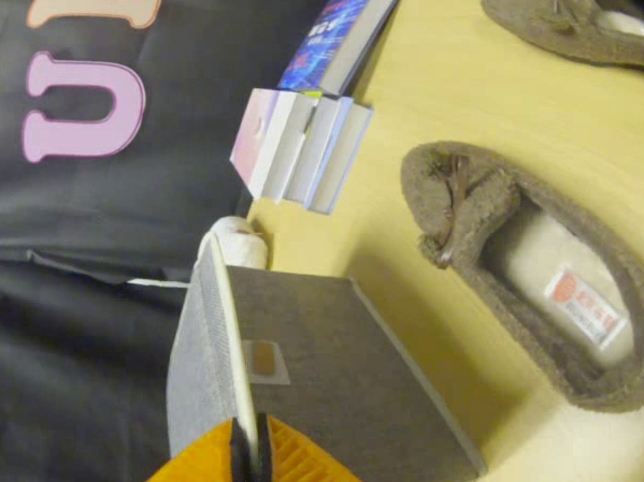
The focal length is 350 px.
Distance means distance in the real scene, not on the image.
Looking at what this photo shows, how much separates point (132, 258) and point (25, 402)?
55.6 centimetres

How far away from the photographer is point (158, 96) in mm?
707

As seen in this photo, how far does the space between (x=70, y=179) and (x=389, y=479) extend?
967 mm

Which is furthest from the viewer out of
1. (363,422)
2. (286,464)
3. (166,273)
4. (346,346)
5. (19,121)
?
(166,273)

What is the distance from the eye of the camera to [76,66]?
569mm

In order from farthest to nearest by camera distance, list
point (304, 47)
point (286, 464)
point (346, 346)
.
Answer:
point (304, 47) > point (346, 346) > point (286, 464)

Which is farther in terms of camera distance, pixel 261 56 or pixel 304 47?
pixel 261 56

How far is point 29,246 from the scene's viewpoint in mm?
745

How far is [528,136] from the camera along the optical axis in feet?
0.74

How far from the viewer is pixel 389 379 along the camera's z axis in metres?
0.23

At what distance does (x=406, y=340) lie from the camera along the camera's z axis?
0.30m

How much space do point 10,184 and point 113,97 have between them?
0.39m

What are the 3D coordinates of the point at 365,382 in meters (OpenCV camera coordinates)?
(0.032, 0.105, 0.214)

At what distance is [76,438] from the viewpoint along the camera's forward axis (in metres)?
0.43

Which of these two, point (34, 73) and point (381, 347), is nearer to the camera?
point (381, 347)

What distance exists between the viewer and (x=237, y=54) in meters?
0.71

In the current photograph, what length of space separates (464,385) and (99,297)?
880 mm

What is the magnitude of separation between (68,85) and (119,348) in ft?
2.45

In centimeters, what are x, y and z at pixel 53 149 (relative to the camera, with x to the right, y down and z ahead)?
(-65.0, -30.0, 67.5)

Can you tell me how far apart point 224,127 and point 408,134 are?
59.4 centimetres

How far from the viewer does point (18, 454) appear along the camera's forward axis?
1.074ft

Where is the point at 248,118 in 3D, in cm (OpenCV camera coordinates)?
(-11.8, -25.1, 58.0)

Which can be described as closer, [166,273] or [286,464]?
[286,464]
